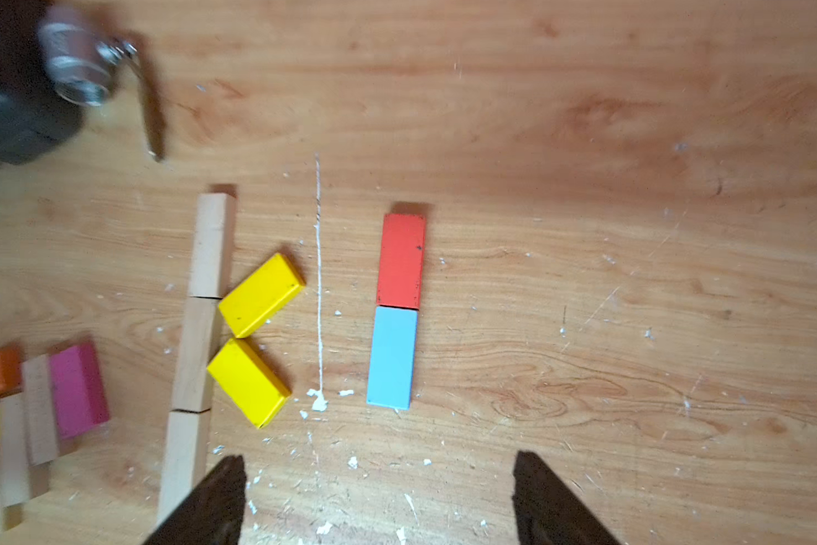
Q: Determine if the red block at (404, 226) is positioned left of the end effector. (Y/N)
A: N
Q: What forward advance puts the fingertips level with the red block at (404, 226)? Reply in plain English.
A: Still 7.2 inches.
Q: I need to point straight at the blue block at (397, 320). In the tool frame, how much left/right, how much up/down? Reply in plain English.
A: Aligning the claw with the blue block at (397, 320) in gripper coordinates takes 0.4 inches to the right and 2.3 inches down.
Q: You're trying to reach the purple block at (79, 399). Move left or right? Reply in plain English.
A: Left for the purple block at (79, 399).
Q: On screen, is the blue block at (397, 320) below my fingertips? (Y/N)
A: N.
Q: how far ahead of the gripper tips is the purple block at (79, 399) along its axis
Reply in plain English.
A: Approximately 5.9 inches.
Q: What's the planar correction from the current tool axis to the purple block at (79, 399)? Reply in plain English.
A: You'd move 9.2 inches to the left and 5.1 inches down.
